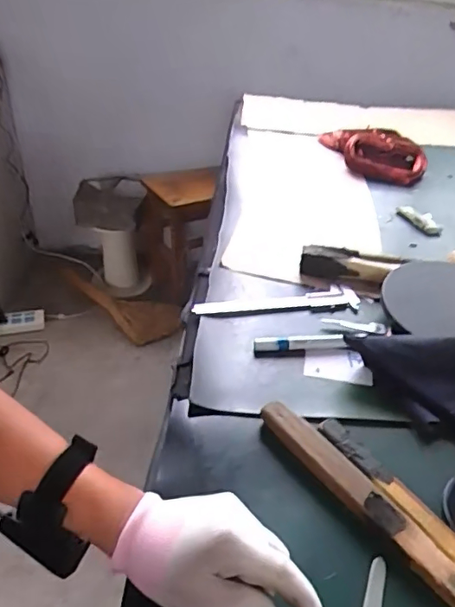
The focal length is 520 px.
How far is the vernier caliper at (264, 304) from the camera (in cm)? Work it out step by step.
Edge pixels: (191, 308), (358, 297)
Real size: about 22.8 cm
Apparent size = sqrt((358 - 191)^2 + (308 - 297)^2) = 167 px
Distance = focal length * real size / apparent size = 520 * 22.8 / 167 = 71.0 cm
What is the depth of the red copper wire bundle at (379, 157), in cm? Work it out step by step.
Edge pixels: (319, 142), (427, 164)
Real size: about 25.7 cm
Apparent size = sqrt((427 - 319)^2 + (164 - 142)^2) = 110 px
Distance = focal length * real size / apparent size = 520 * 25.7 / 110 = 121.5 cm
